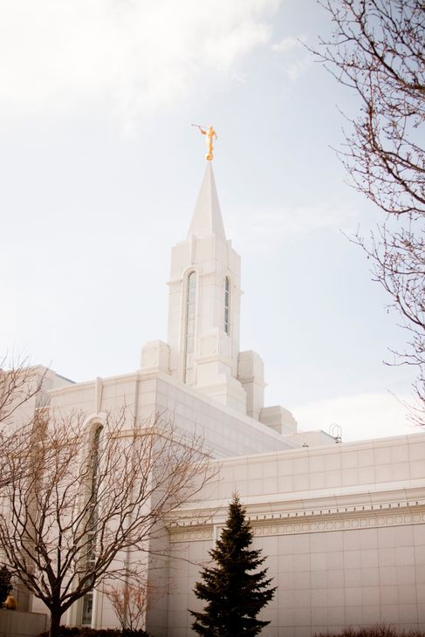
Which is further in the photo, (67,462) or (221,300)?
(221,300)

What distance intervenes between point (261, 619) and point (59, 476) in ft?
26.1

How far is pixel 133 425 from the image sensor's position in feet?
80.8

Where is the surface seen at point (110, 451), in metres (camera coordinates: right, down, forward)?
(-2.44, 3.18, 18.88)

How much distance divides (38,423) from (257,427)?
12.7 meters

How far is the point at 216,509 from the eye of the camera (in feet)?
75.8

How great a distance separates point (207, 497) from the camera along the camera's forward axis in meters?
24.3

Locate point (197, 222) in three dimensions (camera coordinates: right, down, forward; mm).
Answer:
(-843, -5475, 44824)

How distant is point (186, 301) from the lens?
41745mm

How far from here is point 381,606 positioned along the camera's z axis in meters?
19.9

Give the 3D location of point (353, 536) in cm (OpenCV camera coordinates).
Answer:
(372, 576, 2092)

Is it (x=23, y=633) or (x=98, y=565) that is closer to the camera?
(x=98, y=565)

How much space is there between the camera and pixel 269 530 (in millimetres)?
22351

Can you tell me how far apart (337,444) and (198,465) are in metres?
4.33

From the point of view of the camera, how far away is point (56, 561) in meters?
23.4

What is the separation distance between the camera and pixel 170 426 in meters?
25.2

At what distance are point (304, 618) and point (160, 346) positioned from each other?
860 inches

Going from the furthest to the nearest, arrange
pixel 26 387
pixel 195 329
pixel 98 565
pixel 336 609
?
pixel 195 329 > pixel 26 387 > pixel 336 609 > pixel 98 565

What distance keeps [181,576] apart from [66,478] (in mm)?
4520

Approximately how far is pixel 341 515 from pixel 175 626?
20.1 feet

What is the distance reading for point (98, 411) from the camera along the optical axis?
25660 millimetres

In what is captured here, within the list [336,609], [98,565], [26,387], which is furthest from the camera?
[26,387]

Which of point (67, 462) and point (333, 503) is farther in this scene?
point (333, 503)
